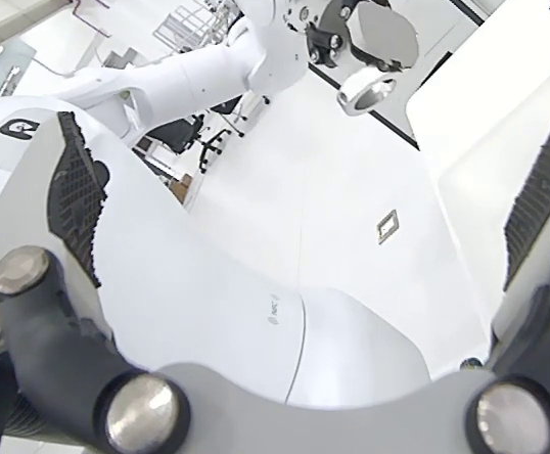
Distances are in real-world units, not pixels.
The spot at (413, 365) and the spot at (152, 212) sit about three hundred forty-four millimetres from each other.
In camera coordinates, the spot at (403, 378) has a depth of five hundred eighty-four millimetres.
Looking through the camera, the spot at (249, 198) is about four thousand four millimetres away.
